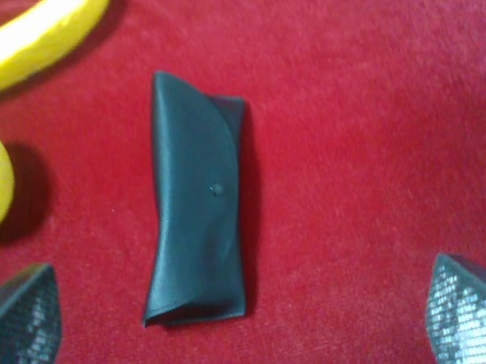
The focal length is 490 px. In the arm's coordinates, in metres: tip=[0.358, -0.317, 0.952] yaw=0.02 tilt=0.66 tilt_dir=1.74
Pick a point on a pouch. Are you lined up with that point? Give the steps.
Pouch: at (200, 204)
Spot straight below the gripper: (267, 300)
Error right in the image ≈ -0.043 m
Error up in the image ≈ 0.062 m
Image right, in the arm's axes = (cos(yaw), sin(yaw)) = (cos(0.02), sin(0.02)) = (1.000, 0.020)
Image up, in the arm's axes = (-sin(yaw), cos(yaw)) = (-0.020, 1.000)
Move = error right × image right + error up × image up = -0.043 × (1.000, 0.020) + 0.062 × (-0.020, 1.000) = (-0.044, 0.061) m
New position = tip + move = (0.358, -0.317) + (-0.044, 0.061) = (0.314, -0.256) m
Length of the move = √((-0.044)² + 0.061²) = 0.075 m
Lined up (within 0.02 m)? 0.075 ≥ 0.02, so no
